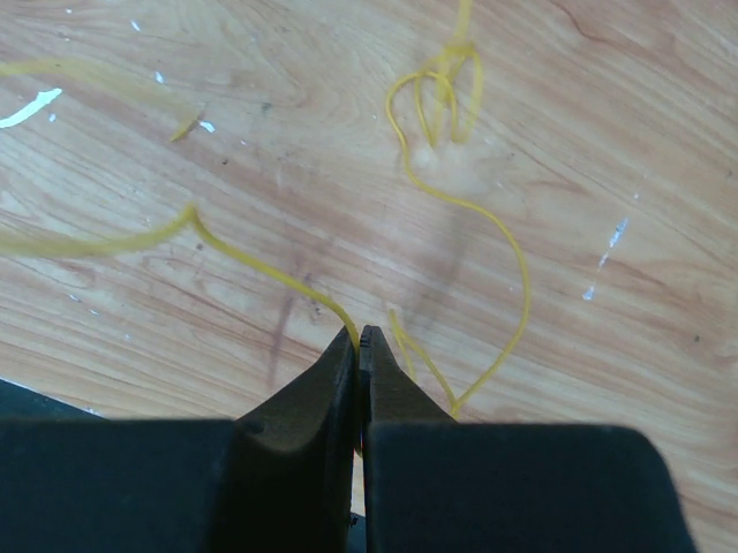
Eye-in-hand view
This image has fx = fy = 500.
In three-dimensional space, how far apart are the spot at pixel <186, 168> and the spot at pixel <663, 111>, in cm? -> 21.5
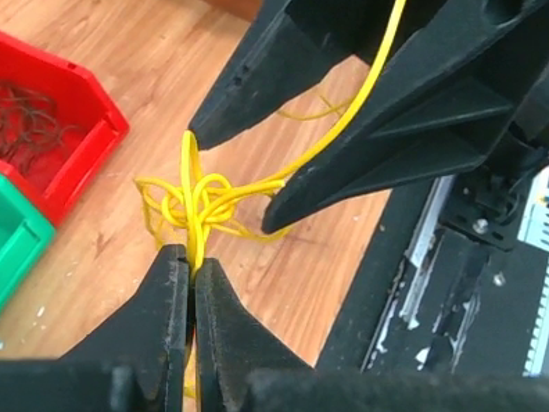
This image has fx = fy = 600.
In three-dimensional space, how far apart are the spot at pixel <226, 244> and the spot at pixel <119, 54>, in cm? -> 23.7
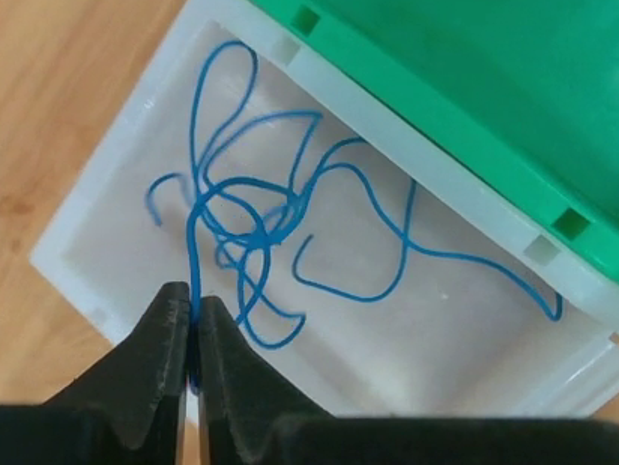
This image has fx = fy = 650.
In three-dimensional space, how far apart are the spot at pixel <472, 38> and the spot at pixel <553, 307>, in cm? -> 10.4
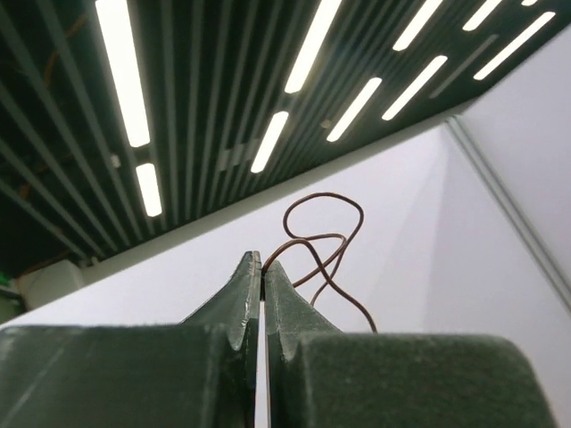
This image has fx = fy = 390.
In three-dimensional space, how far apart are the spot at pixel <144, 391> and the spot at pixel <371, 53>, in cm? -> 339.5
